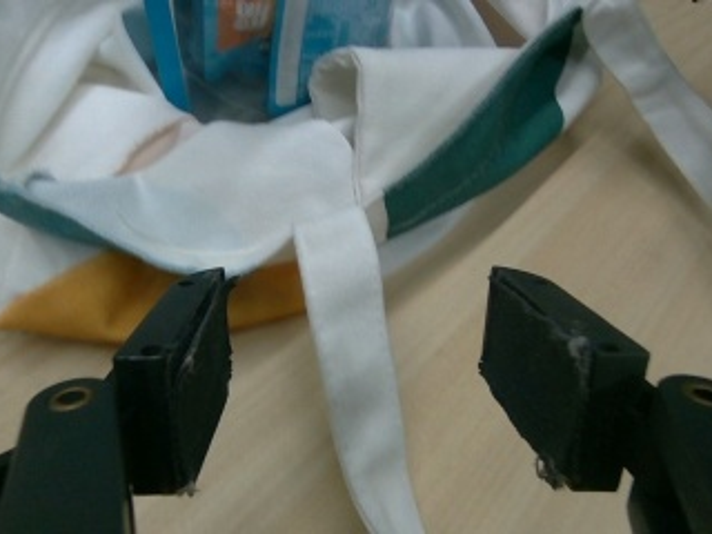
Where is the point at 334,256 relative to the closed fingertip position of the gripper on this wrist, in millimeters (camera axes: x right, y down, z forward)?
(-8, -9, 30)

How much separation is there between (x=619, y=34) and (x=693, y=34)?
20.6 centimetres

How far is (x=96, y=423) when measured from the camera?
5.9 centimetres

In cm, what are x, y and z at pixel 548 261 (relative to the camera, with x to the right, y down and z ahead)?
(8.4, -0.3, 21.8)

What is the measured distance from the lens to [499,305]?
0.311ft

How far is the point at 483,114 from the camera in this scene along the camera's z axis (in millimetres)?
197

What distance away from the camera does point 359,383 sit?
0.462 ft

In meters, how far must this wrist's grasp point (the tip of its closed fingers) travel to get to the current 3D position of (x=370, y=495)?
0.063

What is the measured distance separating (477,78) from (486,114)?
0.018m

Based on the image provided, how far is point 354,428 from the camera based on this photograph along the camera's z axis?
0.139 metres

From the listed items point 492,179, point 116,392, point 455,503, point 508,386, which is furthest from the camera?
point 492,179

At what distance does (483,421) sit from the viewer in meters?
0.169

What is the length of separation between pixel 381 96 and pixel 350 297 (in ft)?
0.285

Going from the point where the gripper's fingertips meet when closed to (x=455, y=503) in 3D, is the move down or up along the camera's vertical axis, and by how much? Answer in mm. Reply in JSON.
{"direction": "down", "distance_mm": 67}

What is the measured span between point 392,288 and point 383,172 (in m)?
0.047

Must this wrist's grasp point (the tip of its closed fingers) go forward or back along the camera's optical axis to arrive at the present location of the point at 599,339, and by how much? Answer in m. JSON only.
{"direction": "back", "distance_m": 0.040}

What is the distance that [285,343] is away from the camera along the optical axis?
0.177 metres

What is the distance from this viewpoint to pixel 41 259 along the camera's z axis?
0.523 feet

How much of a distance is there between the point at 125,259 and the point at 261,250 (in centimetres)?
5.2

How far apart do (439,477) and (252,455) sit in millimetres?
60

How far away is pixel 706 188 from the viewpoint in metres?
0.242

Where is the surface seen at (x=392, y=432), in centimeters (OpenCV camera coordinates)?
(1.1, 4.9, 14.4)

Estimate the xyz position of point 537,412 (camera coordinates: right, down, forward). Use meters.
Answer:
(0.030, 0.024, 0.082)

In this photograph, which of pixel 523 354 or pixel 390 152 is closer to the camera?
pixel 523 354

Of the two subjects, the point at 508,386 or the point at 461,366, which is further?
the point at 461,366

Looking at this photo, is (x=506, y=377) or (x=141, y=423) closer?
(x=141, y=423)

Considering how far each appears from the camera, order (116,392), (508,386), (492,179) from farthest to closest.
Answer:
(492,179) → (508,386) → (116,392)
